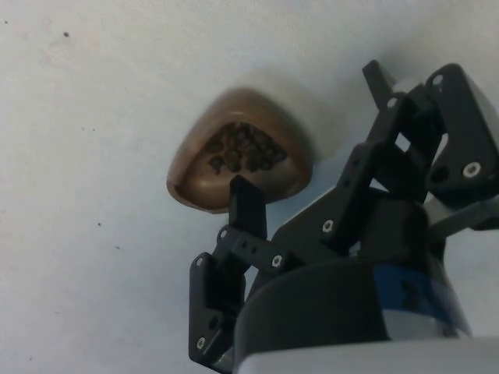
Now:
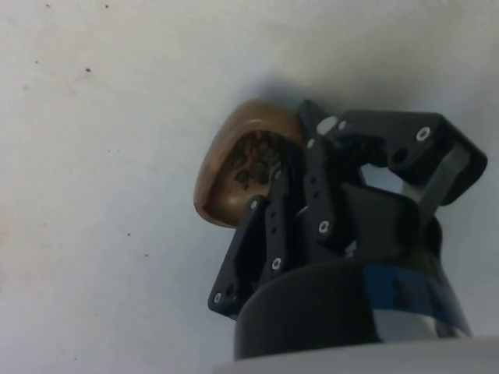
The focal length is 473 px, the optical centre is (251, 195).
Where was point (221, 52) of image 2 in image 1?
[219, 22]
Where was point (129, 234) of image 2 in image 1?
[99, 224]
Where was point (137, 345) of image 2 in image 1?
[99, 345]
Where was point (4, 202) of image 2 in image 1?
out of view
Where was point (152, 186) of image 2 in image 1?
[129, 171]
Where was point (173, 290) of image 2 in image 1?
[143, 286]
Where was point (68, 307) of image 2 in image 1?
[24, 303]
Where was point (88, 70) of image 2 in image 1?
[66, 34]
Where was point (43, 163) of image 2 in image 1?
[6, 140]
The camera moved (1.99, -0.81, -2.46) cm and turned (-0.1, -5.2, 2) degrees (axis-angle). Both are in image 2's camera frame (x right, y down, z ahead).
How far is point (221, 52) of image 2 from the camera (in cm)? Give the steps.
In image 1: (219, 22)
Lens distortion: small
Corrected for the turn = (219, 22) rotated by (0.1, 5.2, -2) degrees = (256, 22)
Disparity in x = 256 - 221 = 35 px
Pixels from centre = 256 - 251 = 5 px
Depth = (focal length × move right - pixels from centre × move ahead) / disparity = (473 × 1.99 - 5 × (-2.46)) / 35 = (941.27 - (-12.3)) / 35 = 953.57 / 35 = 27.2 cm
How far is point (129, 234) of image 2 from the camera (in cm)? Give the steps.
In image 1: (99, 224)
Lens distortion: small
Corrected for the turn = (99, 224) rotated by (0.1, 5.2, -2) degrees = (146, 227)
Disparity in x = 146 - 129 = 17 px
Pixels from centre = 146 - 251 = -105 px
Depth = (focal length × move right - pixels from centre × move ahead) / disparity = (473 × 1.99 - (-105) × (-2.46)) / 17 = (941.27 - 258.3) / 17 = 682.97 / 17 = 40.2 cm
